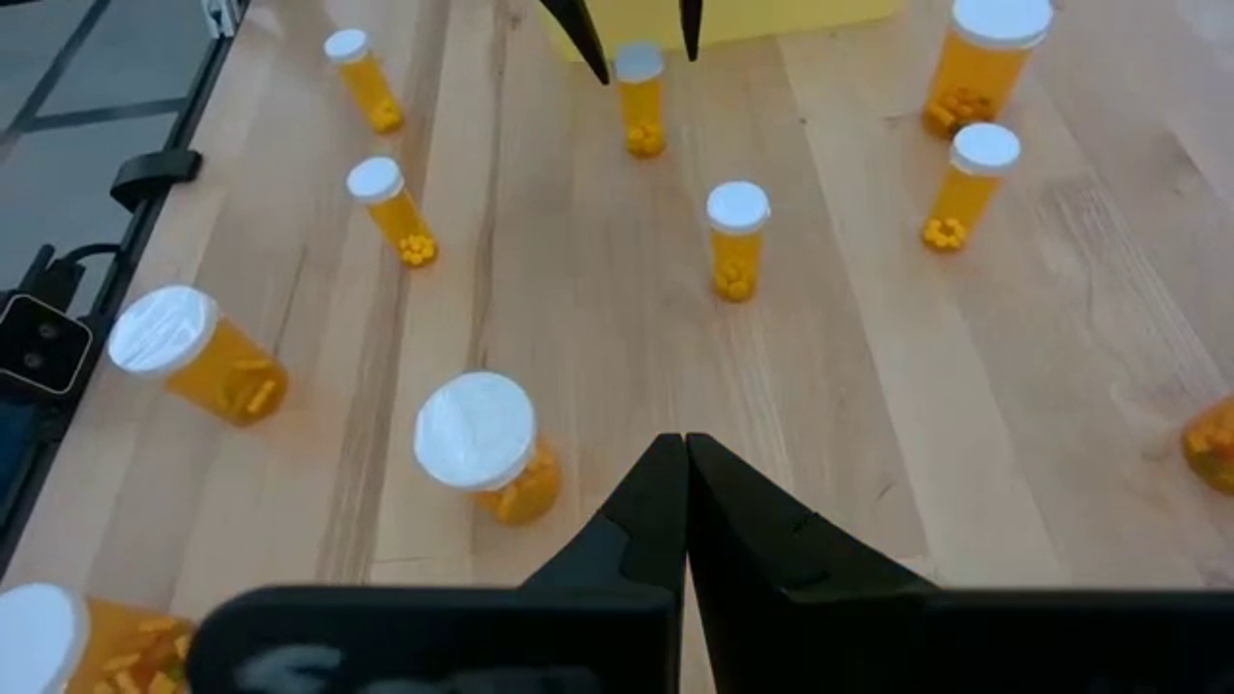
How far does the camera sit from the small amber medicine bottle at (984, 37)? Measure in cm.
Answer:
About 29.6 centimeters.
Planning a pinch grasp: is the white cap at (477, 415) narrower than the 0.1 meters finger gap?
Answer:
Yes.
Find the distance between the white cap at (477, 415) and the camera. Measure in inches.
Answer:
About 9.0 inches.
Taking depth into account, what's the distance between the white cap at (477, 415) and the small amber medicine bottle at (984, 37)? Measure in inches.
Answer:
About 11.6 inches.
